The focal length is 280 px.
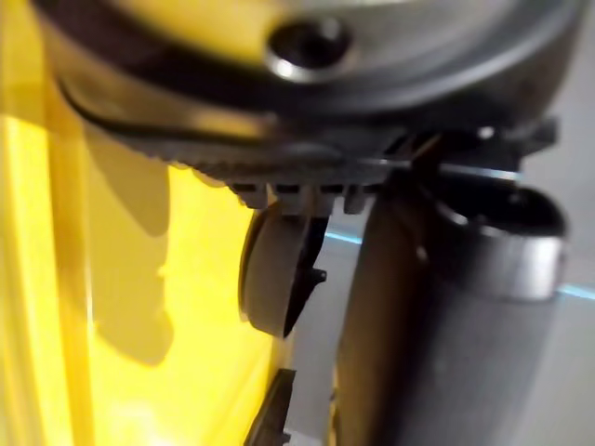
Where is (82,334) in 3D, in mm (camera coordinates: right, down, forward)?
(-82, 35, 99)

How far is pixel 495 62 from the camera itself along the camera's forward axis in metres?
0.045

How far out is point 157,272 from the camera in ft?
0.414

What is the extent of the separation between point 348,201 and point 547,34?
0.067 m

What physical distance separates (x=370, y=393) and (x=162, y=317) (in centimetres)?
11.4

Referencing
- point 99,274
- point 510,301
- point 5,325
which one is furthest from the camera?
point 99,274

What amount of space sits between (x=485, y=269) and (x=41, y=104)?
0.106m

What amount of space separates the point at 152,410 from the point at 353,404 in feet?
0.438

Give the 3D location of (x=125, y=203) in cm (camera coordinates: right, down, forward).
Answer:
(-6.8, -1.3, 10.1)

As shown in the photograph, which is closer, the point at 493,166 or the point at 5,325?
the point at 493,166

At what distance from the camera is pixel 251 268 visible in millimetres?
212

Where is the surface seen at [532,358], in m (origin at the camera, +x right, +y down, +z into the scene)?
(0.039, 0.021, 0.048)

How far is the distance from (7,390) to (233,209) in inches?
4.71

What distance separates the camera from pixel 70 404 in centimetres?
10.0

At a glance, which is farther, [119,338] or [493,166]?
[119,338]

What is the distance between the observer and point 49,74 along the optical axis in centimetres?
6.5

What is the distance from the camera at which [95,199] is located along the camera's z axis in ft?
0.298

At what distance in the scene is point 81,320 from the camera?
0.321ft

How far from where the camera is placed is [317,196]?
10.6 cm

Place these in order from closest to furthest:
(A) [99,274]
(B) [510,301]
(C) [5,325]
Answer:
(B) [510,301] → (C) [5,325] → (A) [99,274]

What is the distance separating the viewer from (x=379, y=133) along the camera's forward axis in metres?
0.050

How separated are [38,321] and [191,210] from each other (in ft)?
0.228

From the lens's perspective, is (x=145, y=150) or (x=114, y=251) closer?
(x=145, y=150)
